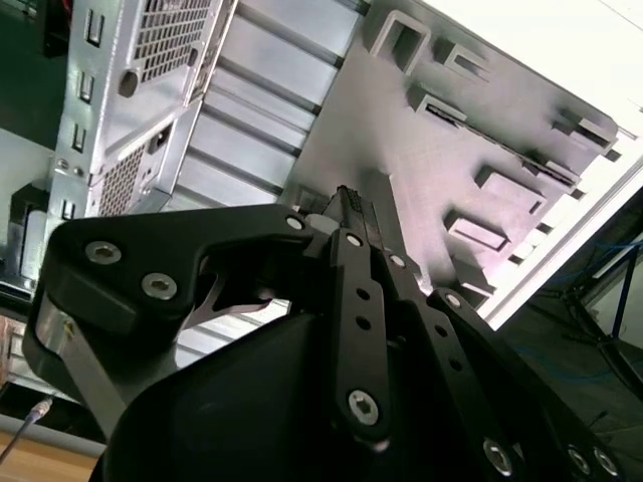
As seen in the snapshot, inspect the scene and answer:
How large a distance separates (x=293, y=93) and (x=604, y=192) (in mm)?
279

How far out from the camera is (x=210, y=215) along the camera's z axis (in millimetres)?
103

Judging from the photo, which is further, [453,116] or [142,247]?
[453,116]

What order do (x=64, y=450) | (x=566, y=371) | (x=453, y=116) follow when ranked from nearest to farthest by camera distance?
(x=453, y=116) → (x=64, y=450) → (x=566, y=371)

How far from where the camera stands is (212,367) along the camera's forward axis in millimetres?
68

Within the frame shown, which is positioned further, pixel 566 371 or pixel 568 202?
pixel 566 371

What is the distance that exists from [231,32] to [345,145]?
0.119 m

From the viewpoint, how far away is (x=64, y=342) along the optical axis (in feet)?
0.251

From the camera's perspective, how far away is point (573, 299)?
1.269m

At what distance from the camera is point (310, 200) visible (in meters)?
0.342

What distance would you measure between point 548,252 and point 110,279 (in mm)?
397

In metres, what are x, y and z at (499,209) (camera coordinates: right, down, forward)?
(0.158, -0.025, 0.348)

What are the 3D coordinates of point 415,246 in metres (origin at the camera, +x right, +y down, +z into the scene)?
(0.089, 0.008, 0.371)

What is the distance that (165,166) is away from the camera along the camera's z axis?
33.6 cm

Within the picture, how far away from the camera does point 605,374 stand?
5.468 feet

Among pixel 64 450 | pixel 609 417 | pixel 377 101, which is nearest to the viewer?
pixel 377 101

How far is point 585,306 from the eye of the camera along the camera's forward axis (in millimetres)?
1302

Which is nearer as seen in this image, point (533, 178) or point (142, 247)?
point (142, 247)

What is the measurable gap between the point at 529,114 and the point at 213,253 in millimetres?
299

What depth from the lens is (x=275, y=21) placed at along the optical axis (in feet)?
0.935

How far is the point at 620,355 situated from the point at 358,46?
1222mm

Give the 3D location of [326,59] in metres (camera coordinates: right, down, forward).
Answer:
(0.004, -0.133, 0.297)
